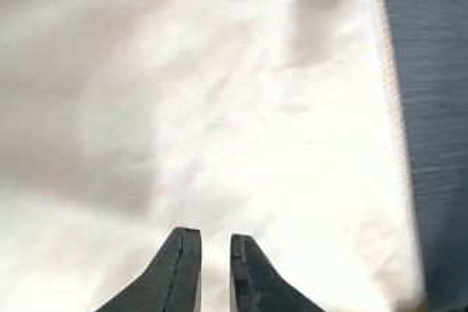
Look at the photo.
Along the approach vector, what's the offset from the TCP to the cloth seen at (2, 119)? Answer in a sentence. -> Counting only the direction the gripper points, the cloth is ahead of the jaw tips by 6 centimeters.
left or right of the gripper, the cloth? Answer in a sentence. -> In this image, the cloth sits on the gripper's left.
